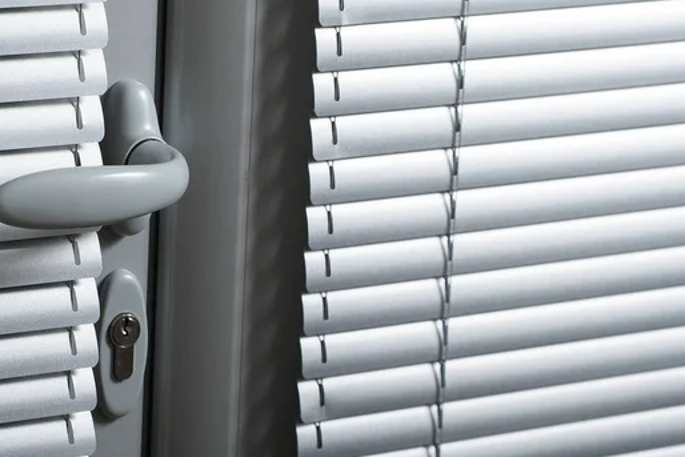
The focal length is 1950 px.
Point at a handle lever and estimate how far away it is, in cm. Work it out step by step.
Position in the image: (108, 184)
Endpoints: (7, 224), (164, 141)
Span in the image = √((164 − 7)² + (224 − 141)²) = 178 px
Real span ≈ 8.5 cm
Distance = focal length × real span / span in the image = 1950 × 8.5 / 178 = 93.1 cm
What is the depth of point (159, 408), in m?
1.049
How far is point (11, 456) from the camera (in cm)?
97.1
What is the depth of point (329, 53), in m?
0.991
